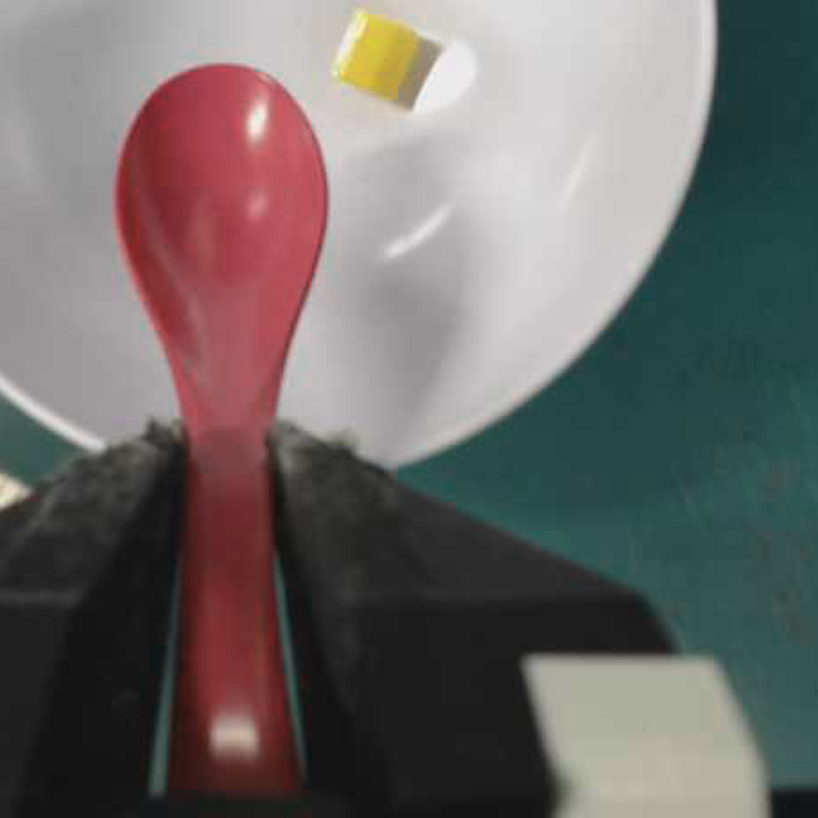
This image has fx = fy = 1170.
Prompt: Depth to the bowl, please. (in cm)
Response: ~24.0 centimetres

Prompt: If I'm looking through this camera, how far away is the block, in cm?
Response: ~25.5 centimetres

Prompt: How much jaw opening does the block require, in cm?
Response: ~1.6 centimetres

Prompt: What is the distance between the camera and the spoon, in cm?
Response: ~17.9 centimetres

